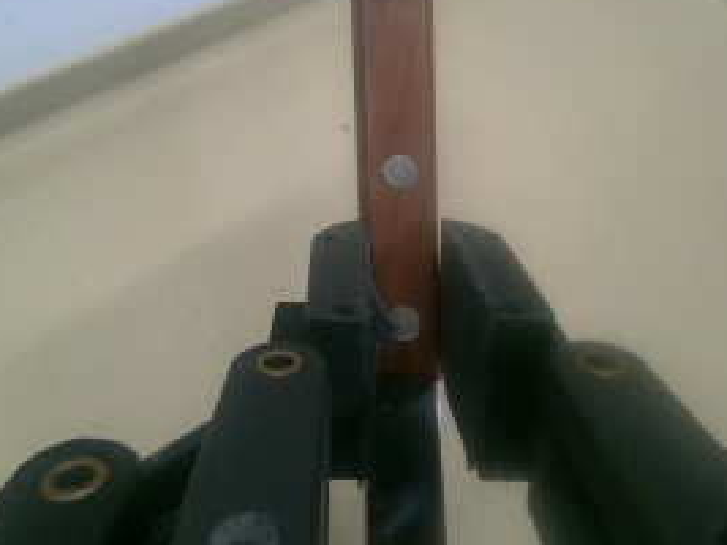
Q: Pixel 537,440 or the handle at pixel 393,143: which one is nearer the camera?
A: It's pixel 537,440.
